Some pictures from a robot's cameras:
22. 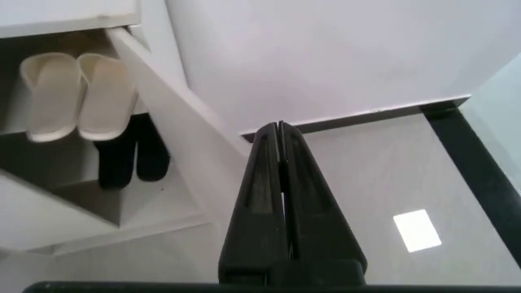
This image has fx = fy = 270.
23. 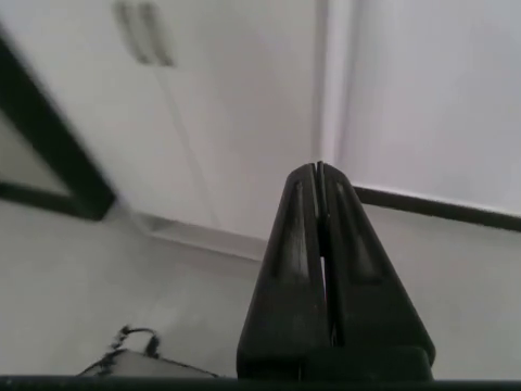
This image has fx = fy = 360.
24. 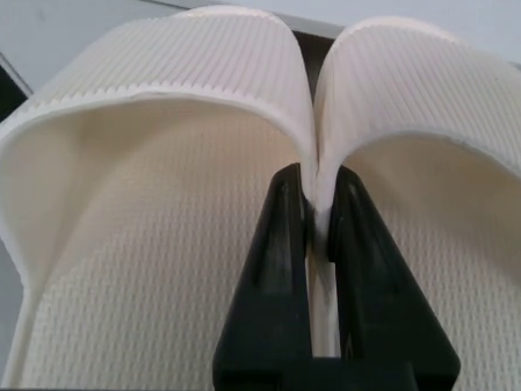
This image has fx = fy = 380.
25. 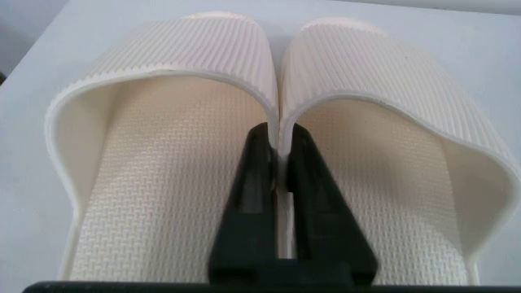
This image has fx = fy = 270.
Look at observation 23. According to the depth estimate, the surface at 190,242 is 44.4 inches from the camera.
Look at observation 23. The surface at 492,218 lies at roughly 40.4 inches from the camera.
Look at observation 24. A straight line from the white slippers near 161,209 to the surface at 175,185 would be 0.6 inches long.
